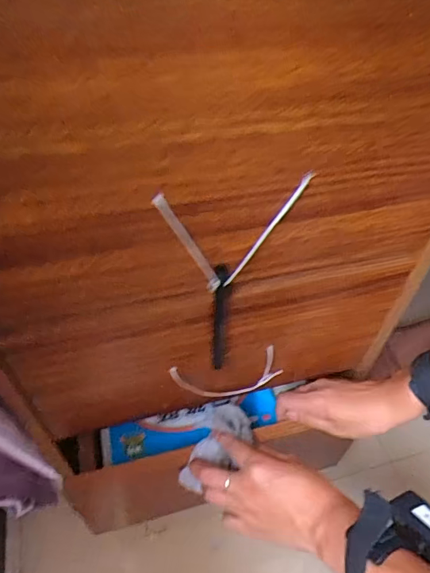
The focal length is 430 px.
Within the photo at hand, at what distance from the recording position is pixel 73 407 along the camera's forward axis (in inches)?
15.46

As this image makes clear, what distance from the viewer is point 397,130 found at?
259 mm

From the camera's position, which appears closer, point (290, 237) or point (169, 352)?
point (290, 237)

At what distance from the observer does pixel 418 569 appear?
286 millimetres

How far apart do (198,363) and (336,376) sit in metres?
0.199

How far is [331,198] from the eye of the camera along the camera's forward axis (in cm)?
28.7

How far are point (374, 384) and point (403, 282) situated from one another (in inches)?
4.74

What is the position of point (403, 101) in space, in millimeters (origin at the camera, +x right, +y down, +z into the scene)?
(107, -105, 244)

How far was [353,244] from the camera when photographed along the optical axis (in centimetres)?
32.9

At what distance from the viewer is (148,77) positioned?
0.198 meters

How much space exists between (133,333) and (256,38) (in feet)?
0.739

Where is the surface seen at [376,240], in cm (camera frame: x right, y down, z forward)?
(12.6, -3.6, 33.5)

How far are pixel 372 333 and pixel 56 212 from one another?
13.50 inches

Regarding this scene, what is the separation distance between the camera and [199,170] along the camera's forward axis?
0.242 m

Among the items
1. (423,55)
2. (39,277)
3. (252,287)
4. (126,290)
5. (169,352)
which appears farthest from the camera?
(169,352)

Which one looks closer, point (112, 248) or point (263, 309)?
point (112, 248)

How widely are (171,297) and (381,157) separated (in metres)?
0.172

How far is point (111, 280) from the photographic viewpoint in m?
0.290

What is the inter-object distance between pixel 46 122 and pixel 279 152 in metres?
0.125

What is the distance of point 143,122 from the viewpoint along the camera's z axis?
0.213 metres

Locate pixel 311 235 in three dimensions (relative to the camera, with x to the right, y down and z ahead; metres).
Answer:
(0.070, -0.037, 0.309)

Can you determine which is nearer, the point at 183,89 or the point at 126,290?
the point at 183,89

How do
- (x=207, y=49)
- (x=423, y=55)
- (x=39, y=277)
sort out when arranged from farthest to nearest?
(x=39, y=277) > (x=423, y=55) > (x=207, y=49)
